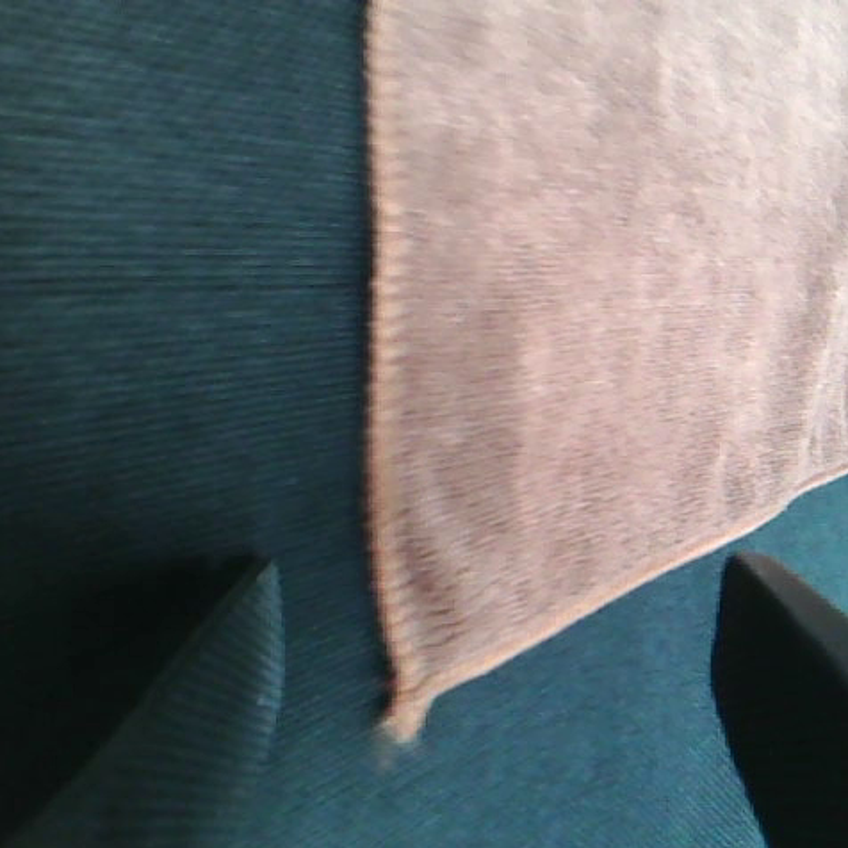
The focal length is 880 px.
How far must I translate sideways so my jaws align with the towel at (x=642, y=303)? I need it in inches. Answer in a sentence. The left/right gap between the gripper fingers and the towel at (x=642, y=303) measures 1.3 in to the right.
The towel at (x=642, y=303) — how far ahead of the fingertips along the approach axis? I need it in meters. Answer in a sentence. The approach depth from the fingertips to the towel at (x=642, y=303) is about 0.083 m.
